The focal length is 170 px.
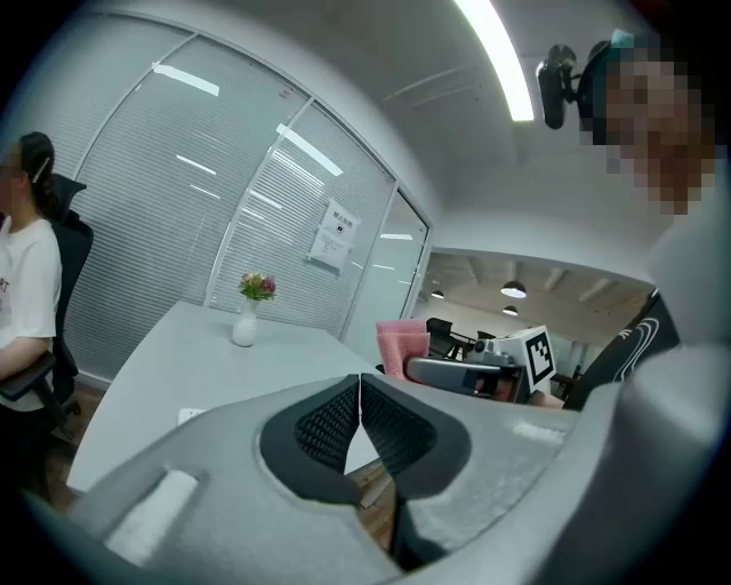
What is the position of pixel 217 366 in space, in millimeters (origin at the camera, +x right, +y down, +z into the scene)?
(-460, 234, 416)

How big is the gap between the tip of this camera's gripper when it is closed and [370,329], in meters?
1.90

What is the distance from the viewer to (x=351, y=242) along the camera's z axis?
58.06 inches

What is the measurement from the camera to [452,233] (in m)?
2.32

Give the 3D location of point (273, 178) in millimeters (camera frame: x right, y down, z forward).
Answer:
(-604, -744, 940)

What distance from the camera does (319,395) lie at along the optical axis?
0.249 ft

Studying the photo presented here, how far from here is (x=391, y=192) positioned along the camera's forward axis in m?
1.72

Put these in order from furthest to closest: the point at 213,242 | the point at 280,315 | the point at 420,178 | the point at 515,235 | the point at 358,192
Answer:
the point at 420,178
the point at 515,235
the point at 358,192
the point at 280,315
the point at 213,242

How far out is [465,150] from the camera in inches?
77.24

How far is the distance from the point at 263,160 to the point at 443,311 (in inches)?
215.81

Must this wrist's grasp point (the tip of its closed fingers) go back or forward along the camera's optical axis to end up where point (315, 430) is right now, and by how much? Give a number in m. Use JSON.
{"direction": "back", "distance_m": 0.047}

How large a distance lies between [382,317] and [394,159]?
1.89 meters

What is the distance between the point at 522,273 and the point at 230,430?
17.690 ft

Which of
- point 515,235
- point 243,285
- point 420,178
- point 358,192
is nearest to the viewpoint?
point 243,285

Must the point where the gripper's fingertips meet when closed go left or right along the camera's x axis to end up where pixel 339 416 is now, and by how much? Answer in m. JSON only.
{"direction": "left", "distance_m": 0.021}

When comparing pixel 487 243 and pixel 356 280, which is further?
pixel 487 243

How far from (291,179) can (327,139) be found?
50.7cm

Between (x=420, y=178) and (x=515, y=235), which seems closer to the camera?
(x=515, y=235)

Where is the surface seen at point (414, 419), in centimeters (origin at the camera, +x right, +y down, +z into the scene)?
(2.0, 5.4, 6.1)

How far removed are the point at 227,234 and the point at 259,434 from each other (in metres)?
1.16

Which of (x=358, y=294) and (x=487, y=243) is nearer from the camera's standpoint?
(x=358, y=294)

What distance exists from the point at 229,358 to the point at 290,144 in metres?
1.35

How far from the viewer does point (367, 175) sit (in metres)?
1.46

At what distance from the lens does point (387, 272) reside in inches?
79.19

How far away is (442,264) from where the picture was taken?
4.91 meters

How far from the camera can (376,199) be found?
1.59 m

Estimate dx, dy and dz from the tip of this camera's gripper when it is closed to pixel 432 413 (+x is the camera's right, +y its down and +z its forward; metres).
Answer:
(0.019, -0.004, -0.051)
